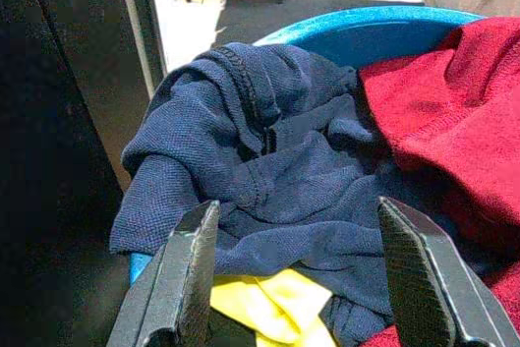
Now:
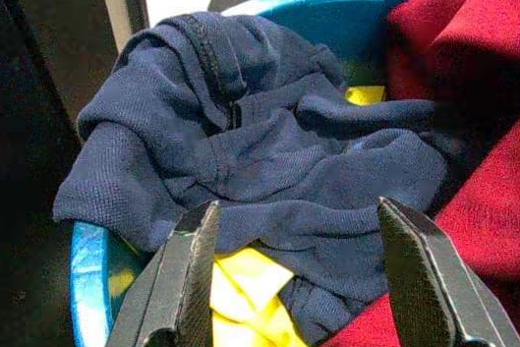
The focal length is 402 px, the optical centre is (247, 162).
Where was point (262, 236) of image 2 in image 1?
[302, 257]
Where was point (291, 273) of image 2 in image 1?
[331, 293]
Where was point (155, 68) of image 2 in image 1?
[197, 100]
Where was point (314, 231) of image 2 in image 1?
[351, 250]
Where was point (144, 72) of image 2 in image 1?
[186, 104]
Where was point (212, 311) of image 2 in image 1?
[256, 331]
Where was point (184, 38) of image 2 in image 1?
[224, 71]
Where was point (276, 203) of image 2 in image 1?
[313, 225]
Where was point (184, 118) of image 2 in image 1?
[223, 146]
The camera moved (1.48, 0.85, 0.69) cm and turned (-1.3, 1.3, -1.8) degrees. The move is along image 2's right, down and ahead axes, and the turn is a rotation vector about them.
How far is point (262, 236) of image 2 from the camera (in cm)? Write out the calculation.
Match in image 1: (302, 257)
Lens distortion: small
Corrected for the turn = (302, 257) rotated by (1.3, -1.3, 1.8) degrees = (290, 249)
Shift in x = 290 - 262 = 28 px
Pixels from centre = 290 - 247 = 43 px
Depth = (focal length · move right - pixels from centre · move ahead) / shift = (402 · 1.48 - 43 · 0.69) / 28 = (594.96 - 29.67) / 28 = 565.29 / 28 = 20.2 cm
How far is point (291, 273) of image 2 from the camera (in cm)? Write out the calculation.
Match in image 1: (331, 293)
Lens distortion: small
Corrected for the turn = (331, 293) rotated by (1.3, -1.3, 1.8) degrees = (317, 285)
Shift in x = 317 - 291 = 26 px
Pixels from centre = 317 - 247 = 70 px
Depth = (focal length · move right - pixels from centre · move ahead) / shift = (402 · 1.48 - 70 · 0.69) / 26 = (594.96 - 48.3) / 26 = 546.66 / 26 = 21.0 cm
